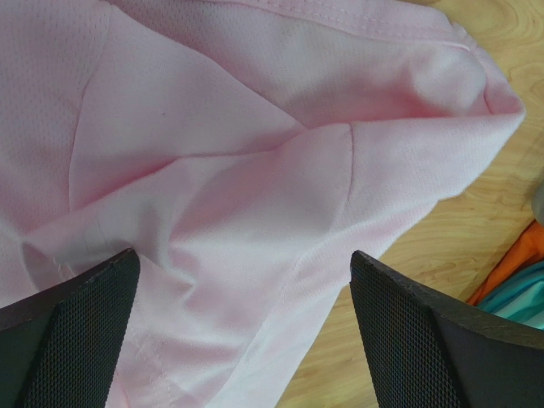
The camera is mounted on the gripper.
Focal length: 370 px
Is the pink t-shirt at pixel (219, 213) left or right of the gripper, and by how much? Give it in mm.
Answer: 10 mm to the left
How much approach distance remains between the fingertips and the pink t-shirt at pixel (219, 213)? Give it in mm.
Answer: 8 mm
